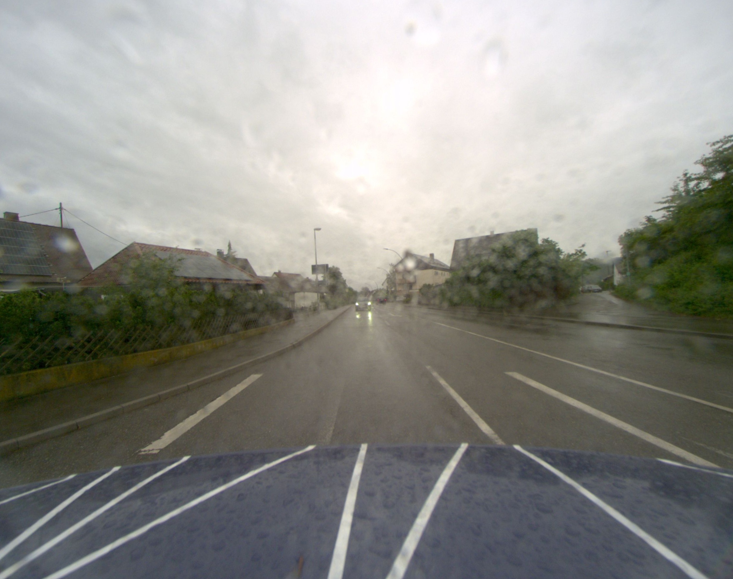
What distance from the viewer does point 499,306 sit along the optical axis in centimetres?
2221

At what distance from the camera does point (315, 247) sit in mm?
27486

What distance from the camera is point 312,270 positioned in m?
27.7

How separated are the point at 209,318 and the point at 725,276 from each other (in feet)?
65.5

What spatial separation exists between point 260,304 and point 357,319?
27.4ft

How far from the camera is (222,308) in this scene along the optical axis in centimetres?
1000

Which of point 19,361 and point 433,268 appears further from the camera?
point 433,268

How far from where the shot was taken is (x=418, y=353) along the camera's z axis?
26.7ft

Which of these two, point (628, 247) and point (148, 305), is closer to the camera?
point (148, 305)

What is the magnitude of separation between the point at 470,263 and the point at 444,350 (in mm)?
18989

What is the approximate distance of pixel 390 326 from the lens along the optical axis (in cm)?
1530

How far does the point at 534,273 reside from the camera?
19.6 metres

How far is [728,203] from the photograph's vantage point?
37.4ft

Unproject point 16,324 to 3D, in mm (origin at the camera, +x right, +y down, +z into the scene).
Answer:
(-5970, 592, 5015)

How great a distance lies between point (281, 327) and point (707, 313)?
17.4 m

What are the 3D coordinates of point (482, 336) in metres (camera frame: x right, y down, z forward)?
(4.28, 1.74, 10.91)

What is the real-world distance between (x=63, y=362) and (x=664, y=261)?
90.1ft

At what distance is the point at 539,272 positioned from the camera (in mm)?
19242

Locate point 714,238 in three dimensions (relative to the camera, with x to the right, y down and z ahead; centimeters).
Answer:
(1909, -279, 1642)

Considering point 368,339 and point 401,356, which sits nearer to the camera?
point 401,356

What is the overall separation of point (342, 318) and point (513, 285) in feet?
40.7

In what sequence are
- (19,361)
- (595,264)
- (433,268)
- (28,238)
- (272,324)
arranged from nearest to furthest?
1. (19,361)
2. (272,324)
3. (28,238)
4. (595,264)
5. (433,268)

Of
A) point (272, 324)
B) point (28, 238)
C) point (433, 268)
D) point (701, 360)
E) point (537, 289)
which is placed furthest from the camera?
point (433, 268)
